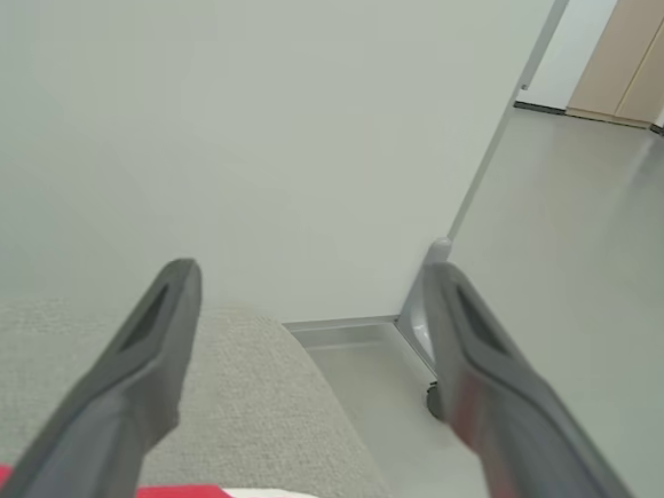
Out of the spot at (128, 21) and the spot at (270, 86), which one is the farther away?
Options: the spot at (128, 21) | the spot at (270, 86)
the spot at (270, 86)
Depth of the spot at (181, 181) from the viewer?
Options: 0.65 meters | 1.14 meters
0.65 meters
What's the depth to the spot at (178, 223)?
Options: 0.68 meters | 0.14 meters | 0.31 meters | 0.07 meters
0.68 meters
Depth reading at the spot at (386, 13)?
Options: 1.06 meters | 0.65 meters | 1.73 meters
0.65 meters
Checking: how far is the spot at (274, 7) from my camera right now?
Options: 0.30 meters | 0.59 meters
0.59 meters
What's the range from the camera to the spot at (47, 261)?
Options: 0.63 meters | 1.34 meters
0.63 meters
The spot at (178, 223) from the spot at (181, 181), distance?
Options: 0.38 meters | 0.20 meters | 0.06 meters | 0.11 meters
0.06 meters
